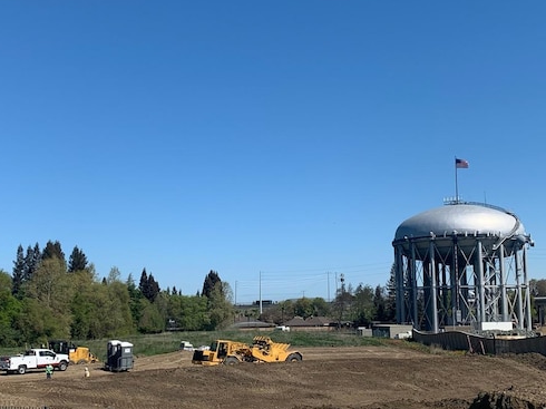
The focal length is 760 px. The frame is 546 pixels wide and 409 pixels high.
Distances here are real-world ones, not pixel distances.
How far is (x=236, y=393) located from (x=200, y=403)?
4.79 meters

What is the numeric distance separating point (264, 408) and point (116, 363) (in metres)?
22.3

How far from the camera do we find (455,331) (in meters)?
77.2

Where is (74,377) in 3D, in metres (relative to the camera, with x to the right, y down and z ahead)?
(-12.32, 10.74, 46.37)

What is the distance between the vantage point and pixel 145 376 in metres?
42.3

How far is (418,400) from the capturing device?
35.0 metres

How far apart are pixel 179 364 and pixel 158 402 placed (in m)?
22.6

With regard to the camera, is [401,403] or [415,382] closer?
[401,403]

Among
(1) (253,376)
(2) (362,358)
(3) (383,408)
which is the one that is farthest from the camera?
(2) (362,358)

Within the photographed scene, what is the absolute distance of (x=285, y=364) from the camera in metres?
48.7

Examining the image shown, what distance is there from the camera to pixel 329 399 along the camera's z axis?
116 ft

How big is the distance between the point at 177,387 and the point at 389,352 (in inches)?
1429

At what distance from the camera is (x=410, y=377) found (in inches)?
1766

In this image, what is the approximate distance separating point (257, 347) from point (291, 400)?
17599 mm

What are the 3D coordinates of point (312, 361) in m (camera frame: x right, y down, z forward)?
(2.89, 11.52, 54.66)

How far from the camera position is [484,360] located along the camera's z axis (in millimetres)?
56163

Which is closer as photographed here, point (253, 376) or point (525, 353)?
point (253, 376)

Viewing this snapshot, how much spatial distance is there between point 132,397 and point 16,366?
20975 mm

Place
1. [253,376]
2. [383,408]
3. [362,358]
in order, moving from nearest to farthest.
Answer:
[383,408] < [253,376] < [362,358]

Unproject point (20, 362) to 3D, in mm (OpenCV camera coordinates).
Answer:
(-17601, 11090, 52259)

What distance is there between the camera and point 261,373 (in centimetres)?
4381

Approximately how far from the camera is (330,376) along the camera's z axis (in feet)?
148
